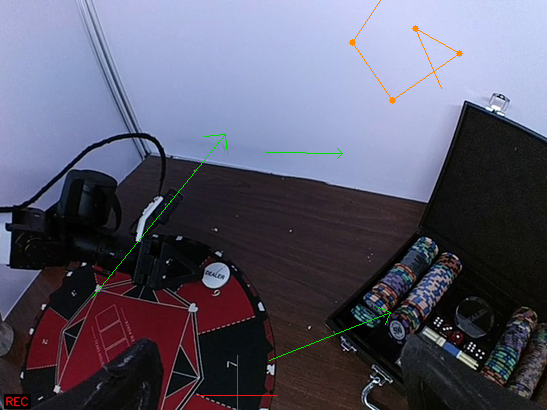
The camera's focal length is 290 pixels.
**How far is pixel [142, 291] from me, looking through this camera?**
44.0cm

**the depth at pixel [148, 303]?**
42.3cm

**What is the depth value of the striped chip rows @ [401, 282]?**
34.7cm

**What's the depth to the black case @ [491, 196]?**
31.8cm

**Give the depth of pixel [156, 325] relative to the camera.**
39.1cm

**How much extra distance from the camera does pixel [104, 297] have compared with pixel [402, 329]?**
12.8cm

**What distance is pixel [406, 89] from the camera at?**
39.3cm

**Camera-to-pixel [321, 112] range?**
48.9cm

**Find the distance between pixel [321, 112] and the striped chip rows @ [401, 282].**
30.9cm

